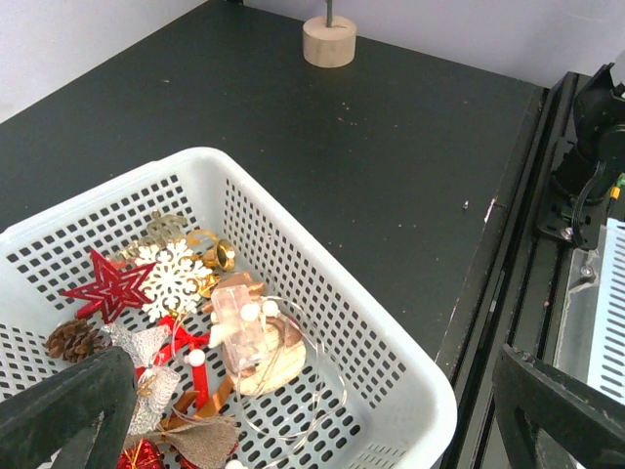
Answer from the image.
Q: Determine how far the end effector tips are from the pine cone at [74, 341]. (in millimeters)
A: 330 mm
Q: From the tips of the fingers, how far is it to the white snowflake at [170, 283]? (in millimeters)
A: 329 mm
